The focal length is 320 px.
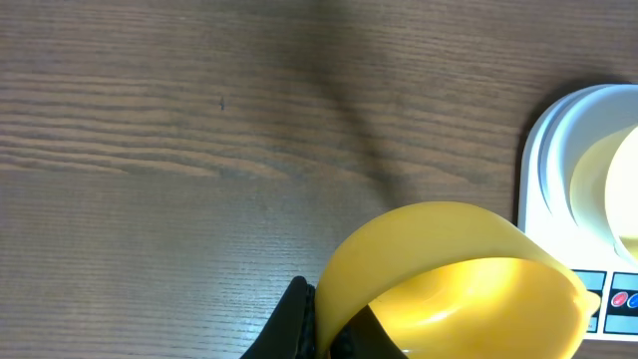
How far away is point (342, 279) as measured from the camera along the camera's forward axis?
3.05 inches

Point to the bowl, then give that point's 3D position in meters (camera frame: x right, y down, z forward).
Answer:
(609, 179), at (0.191, -0.001, 0.213)

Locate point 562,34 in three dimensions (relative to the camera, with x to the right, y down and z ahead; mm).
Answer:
(225, -137, 299)

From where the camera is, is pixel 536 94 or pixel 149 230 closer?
pixel 149 230

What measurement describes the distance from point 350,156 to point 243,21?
14.8 cm

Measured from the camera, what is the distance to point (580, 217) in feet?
0.81

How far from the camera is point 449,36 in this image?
291 millimetres

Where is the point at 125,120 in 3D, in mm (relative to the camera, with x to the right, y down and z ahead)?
(-165, -51, 269)

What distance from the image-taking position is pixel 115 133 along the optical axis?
10.55 inches

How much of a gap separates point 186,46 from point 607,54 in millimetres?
385

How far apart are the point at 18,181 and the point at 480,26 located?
1.376 feet

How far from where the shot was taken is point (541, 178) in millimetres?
265

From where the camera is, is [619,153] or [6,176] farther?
[6,176]

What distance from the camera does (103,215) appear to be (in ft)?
0.87

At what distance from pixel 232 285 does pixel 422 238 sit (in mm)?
231

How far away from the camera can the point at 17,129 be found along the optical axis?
26.3 cm

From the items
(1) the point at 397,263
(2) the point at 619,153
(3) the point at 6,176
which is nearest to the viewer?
(1) the point at 397,263

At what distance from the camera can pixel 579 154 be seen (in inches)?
9.99
